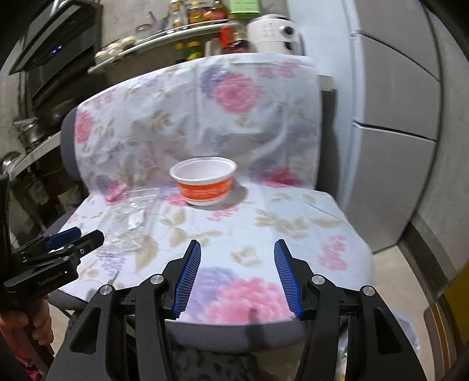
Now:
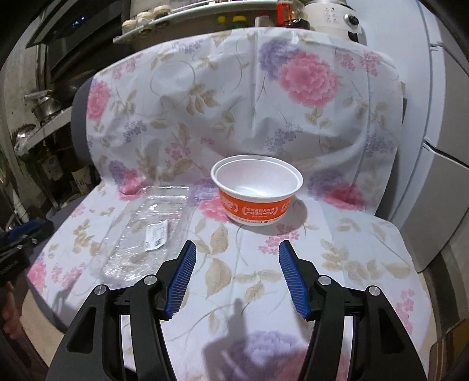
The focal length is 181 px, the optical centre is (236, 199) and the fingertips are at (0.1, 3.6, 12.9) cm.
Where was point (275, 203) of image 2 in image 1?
[215, 184]
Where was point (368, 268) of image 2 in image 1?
[295, 223]
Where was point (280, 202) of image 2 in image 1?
[219, 183]
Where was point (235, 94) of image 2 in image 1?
[184, 114]
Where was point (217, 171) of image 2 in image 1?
[174, 170]
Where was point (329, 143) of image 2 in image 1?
[257, 138]
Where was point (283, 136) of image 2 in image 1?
[221, 139]
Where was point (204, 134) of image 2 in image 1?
[165, 146]
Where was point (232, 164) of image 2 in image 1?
[186, 165]
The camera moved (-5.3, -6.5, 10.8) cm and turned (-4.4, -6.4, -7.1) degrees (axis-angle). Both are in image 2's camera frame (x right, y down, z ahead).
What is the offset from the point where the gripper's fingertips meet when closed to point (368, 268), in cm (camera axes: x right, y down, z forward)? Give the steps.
Same point in image 1: (295, 223)
Lens distortion: too large to triangulate
Depth by eye ≈ 19.3 cm
Right of the camera ≈ 18.9 cm
Down from the camera ≈ 9.9 cm
From the fingertips = (right, down, depth) − fingertips = (18.9, 9.9, 19.3) − (0.1, 3.6, 12.9) = (18.8, 6.3, 6.4) cm
Would the fingertips close on that exact spot? no
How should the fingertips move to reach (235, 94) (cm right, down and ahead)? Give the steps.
Same point in image 1: (184, 114)
Lens distortion: too large to triangulate
Depth by eye ≈ 27.7 cm
Right of the camera ≈ -0.1 cm
Down from the camera ≈ -18.3 cm
From the fingertips = (right, down, depth) − fingertips = (-0.1, -18.3, 27.7) − (0.1, 3.6, 12.9) = (-0.2, -21.9, 14.8) cm
Would the fingertips close on that exact spot? no
